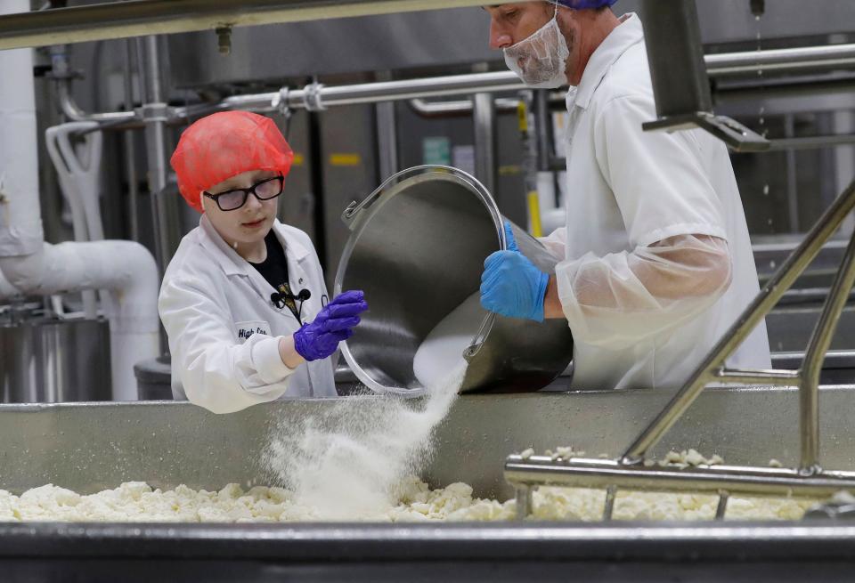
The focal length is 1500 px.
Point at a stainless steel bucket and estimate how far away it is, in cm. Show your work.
Position in the image: (435, 279)
Opposite edges: (372, 193), (517, 389)
Size in the image = √((517 - 372)² + (389 - 193)²) = 244 px
Real size ≈ 46.1 cm
Depth = focal length · real size / size in the image = 1500 · 46.1 / 244 = 283.4 cm
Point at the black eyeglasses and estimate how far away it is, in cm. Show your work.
Position in the image: (243, 194)
Opposite edges: (214, 201), (284, 184)
Size in the image = √((284 - 214)² + (201 - 184)²) = 72 px
Real size ≈ 13.3 cm
Depth = focal length · real size / size in the image = 1500 · 13.3 / 72 = 277.1 cm
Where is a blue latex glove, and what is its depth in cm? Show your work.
Position in the image: (513, 283)
Opposite edges: (505, 222), (527, 319)
Size in the image = √((527 - 505)² + (319 - 222)²) = 99 px
Real size ≈ 16.4 cm
Depth = focal length · real size / size in the image = 1500 · 16.4 / 99 = 248.5 cm
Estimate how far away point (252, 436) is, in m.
2.687
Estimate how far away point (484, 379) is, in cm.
261.0
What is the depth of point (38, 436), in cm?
274.4
